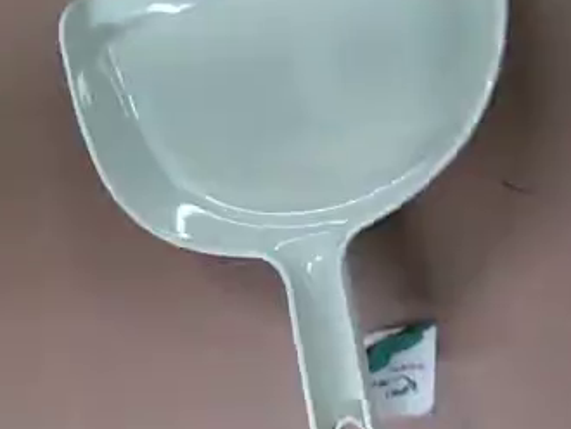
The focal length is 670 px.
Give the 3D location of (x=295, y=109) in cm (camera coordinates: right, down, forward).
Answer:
(0.6, -5.4, 36.5)

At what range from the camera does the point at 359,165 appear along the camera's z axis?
0.35 meters

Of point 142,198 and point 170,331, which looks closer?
point 142,198

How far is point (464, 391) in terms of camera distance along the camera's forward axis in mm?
344

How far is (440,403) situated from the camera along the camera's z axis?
1.145 ft

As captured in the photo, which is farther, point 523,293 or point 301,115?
point 301,115

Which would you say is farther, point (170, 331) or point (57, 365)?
point (57, 365)

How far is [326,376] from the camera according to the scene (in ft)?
0.96

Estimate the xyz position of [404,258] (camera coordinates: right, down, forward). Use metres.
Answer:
(0.063, 0.024, 0.353)

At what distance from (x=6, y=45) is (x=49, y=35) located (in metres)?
0.03

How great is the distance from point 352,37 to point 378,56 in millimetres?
17

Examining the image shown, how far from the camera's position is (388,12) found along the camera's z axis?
344 mm

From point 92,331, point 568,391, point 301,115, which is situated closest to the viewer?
point 568,391

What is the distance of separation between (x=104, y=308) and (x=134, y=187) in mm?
101

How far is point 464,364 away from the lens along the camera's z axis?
343 mm

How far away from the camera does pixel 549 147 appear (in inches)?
12.75

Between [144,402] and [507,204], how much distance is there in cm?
24.8

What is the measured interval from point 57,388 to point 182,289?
0.379 feet

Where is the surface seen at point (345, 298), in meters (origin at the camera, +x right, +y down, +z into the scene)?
(0.027, 0.037, 0.294)

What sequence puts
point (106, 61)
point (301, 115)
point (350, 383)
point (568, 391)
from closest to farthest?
point (350, 383)
point (568, 391)
point (301, 115)
point (106, 61)

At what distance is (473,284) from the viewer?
1.116ft

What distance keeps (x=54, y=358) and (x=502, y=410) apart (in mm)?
280

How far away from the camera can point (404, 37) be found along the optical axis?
0.34 m
